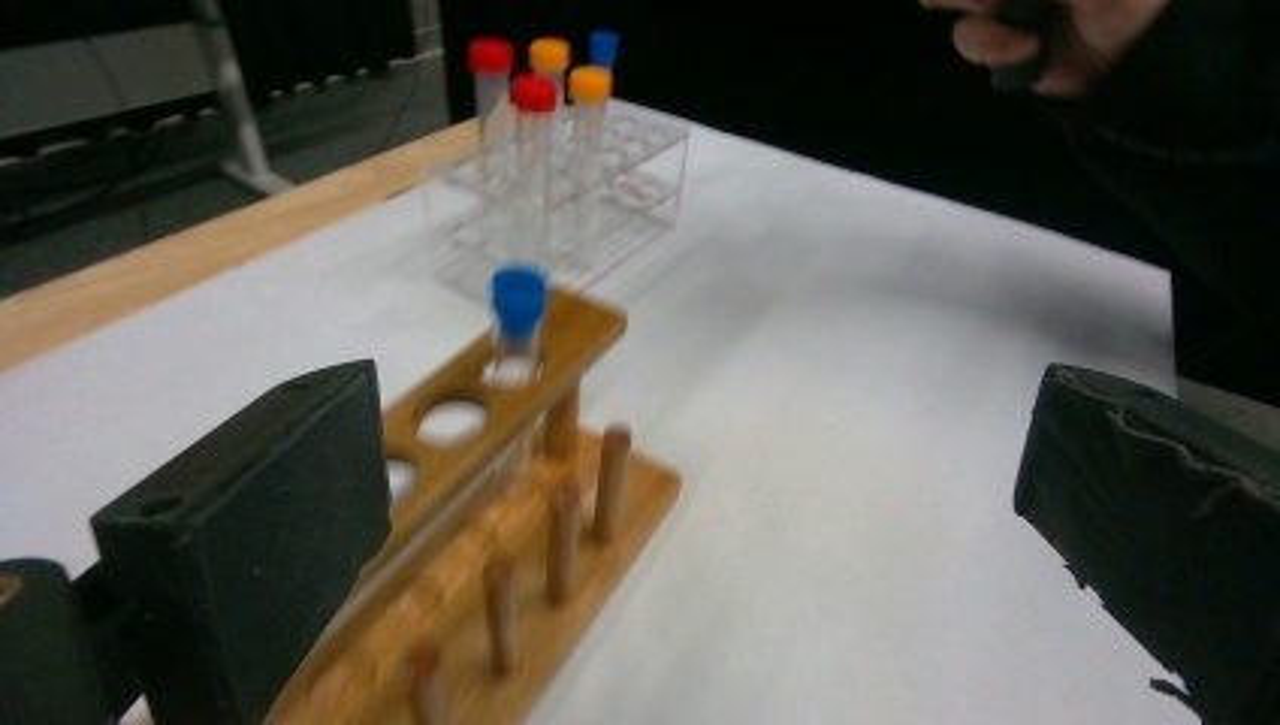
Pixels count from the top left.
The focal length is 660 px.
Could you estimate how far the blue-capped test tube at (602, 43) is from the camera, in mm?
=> Approx. 404 millimetres.
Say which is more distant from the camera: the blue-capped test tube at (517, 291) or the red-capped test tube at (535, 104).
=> The red-capped test tube.
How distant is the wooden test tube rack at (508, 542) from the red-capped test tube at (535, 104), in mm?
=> Approx. 193 millimetres.
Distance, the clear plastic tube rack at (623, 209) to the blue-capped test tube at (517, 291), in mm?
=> Approx. 298 millimetres.
